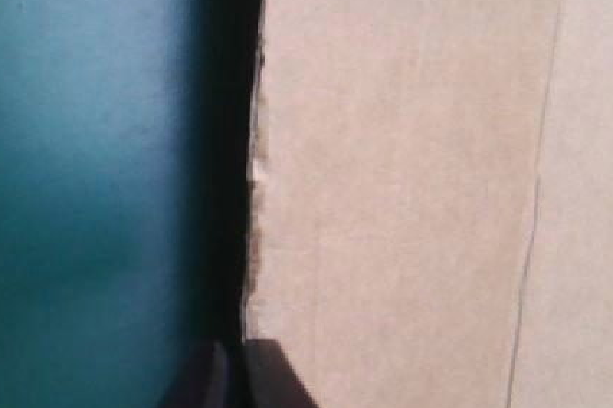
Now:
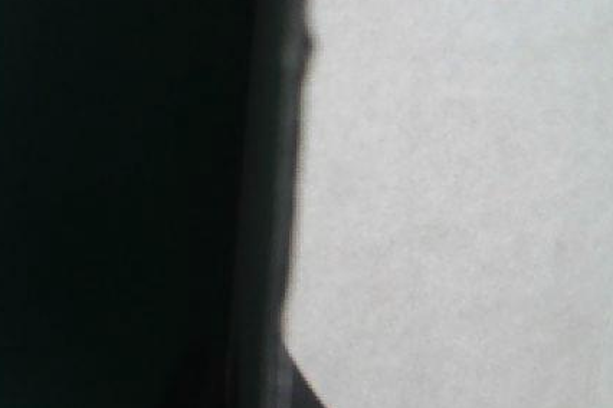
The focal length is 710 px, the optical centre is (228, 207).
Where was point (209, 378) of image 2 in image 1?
on the gripper
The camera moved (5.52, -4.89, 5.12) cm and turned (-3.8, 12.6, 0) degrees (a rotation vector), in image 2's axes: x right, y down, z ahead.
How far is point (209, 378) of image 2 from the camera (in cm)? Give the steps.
Same point in image 1: it moves with the camera, so can't triangulate
Depth ≈ 10.1 cm
